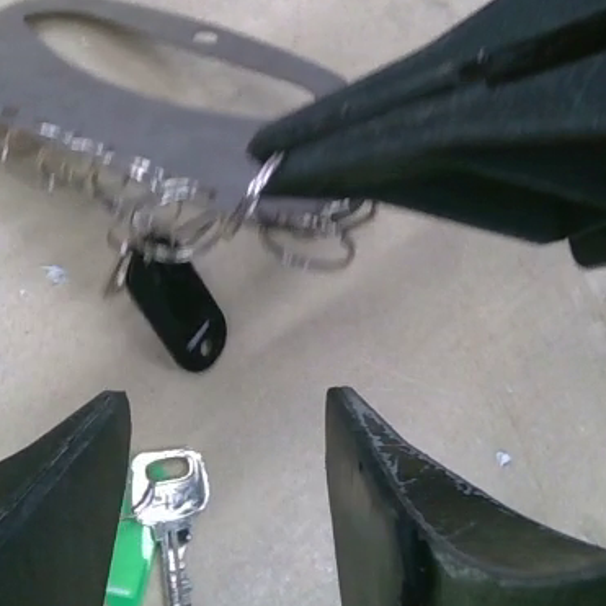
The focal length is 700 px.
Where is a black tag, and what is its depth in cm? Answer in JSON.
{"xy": [165, 286], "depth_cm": 20.7}
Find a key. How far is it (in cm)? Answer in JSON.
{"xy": [170, 490], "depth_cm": 20.5}
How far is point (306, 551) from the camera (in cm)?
21.5
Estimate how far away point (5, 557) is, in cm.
7.3
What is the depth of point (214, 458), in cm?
21.3
